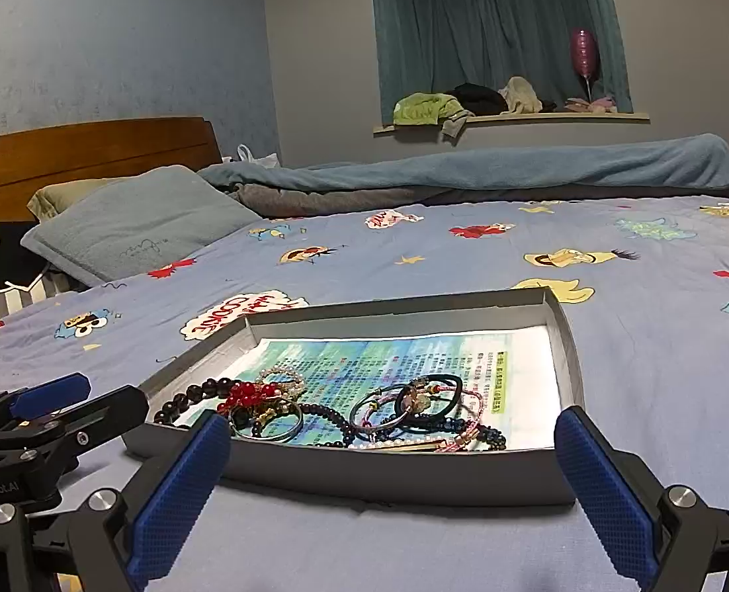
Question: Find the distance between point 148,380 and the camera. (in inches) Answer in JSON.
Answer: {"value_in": 11}

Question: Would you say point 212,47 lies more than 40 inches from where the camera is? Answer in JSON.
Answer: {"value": true}

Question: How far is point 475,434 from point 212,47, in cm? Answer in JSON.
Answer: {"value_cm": 239}

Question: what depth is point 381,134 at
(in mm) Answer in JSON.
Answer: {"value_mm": 2339}

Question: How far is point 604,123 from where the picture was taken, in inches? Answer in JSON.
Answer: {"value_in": 72}

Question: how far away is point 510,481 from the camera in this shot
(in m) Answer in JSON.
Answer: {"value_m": 0.15}

